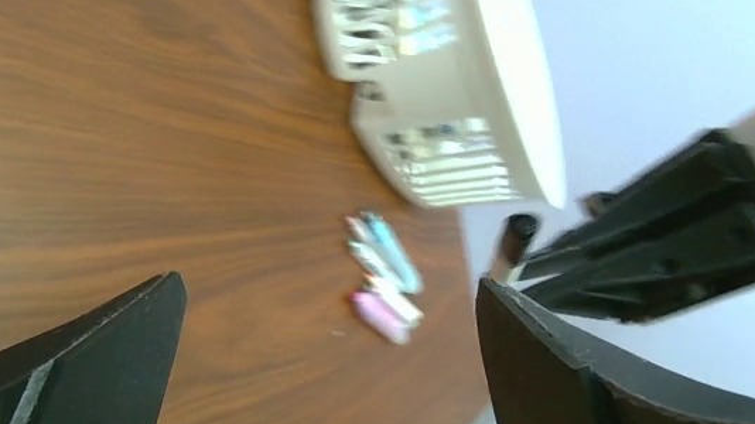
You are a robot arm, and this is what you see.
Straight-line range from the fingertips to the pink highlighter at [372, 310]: 0.345 m.
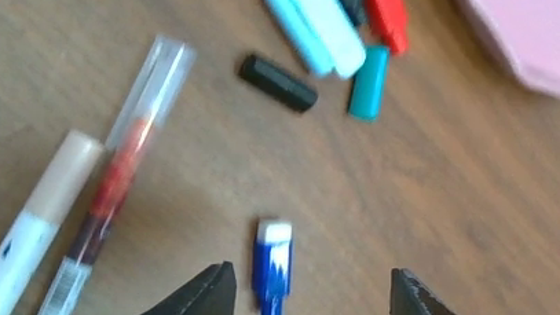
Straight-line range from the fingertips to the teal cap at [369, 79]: 0.108 m.
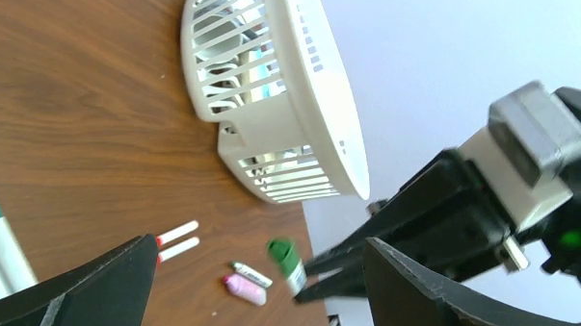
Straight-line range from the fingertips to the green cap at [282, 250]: 0.031 m.
